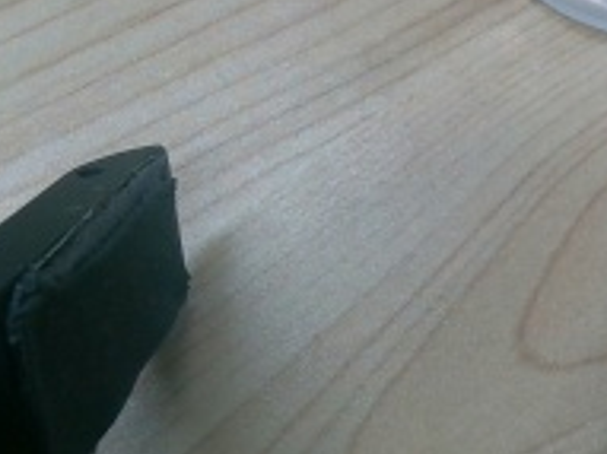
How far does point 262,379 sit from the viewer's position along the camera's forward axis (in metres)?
0.10

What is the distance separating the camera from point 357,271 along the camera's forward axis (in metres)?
0.10

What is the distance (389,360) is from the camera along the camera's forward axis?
96mm

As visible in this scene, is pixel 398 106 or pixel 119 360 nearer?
pixel 119 360

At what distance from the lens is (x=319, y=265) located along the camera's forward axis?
0.336 ft

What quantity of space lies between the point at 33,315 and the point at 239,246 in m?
0.04

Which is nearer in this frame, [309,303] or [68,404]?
[68,404]

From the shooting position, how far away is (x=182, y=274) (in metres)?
0.10

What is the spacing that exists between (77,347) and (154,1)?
7.3cm

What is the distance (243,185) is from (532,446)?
0.06 m

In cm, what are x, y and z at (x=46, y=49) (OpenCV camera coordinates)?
(-4.3, -3.0, 12.5)

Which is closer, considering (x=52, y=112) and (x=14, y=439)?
(x=14, y=439)

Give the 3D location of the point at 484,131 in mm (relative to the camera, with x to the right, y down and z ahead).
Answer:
(29, -15, 106)

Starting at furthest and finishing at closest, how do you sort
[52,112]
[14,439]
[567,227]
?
[52,112] → [567,227] → [14,439]

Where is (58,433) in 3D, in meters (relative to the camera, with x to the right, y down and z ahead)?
(-0.022, 0.019, 0.070)

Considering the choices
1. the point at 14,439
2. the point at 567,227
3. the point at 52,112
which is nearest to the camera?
the point at 14,439

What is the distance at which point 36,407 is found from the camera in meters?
0.07

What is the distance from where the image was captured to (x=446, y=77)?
11.1 cm

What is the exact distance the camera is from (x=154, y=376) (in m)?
0.10

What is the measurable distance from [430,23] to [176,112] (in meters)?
0.04

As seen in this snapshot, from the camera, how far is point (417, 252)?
10.1 cm

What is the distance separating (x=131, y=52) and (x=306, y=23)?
0.097 feet

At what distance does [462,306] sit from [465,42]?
46mm
